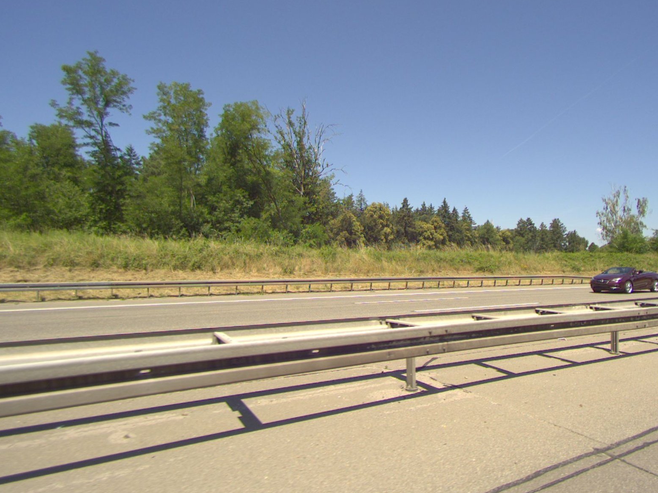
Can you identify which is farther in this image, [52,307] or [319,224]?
[319,224]

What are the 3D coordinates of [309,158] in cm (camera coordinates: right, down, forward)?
(-209, -950, 4709)

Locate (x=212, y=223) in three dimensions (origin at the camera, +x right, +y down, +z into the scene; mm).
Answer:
(-10834, -2123, 40407)

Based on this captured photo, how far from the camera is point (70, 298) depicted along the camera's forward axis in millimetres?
18448

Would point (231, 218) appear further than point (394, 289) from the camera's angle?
Yes

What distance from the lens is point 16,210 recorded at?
33.2 metres

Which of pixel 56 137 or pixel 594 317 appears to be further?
pixel 56 137

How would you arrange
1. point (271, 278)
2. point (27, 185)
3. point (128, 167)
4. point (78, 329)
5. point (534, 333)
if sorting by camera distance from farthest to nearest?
1. point (128, 167)
2. point (27, 185)
3. point (271, 278)
4. point (78, 329)
5. point (534, 333)

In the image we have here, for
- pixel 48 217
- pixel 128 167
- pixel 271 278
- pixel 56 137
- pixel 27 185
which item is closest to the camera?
pixel 271 278

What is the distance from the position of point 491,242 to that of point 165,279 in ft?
94.7

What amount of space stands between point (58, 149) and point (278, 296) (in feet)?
128

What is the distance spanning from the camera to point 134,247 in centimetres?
2321

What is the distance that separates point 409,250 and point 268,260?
12090 mm

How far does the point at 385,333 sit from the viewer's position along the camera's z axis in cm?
390

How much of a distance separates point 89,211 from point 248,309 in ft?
92.1

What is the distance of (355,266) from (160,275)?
39.3 feet

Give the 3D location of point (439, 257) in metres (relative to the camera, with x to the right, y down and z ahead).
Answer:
(8.76, 0.84, 32.53)

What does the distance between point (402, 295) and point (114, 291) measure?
12991mm

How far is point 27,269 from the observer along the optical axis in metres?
20.3

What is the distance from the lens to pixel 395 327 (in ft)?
15.6

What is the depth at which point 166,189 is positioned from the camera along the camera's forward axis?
3467 centimetres

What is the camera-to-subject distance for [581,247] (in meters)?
43.0

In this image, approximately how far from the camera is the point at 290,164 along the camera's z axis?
47.2m
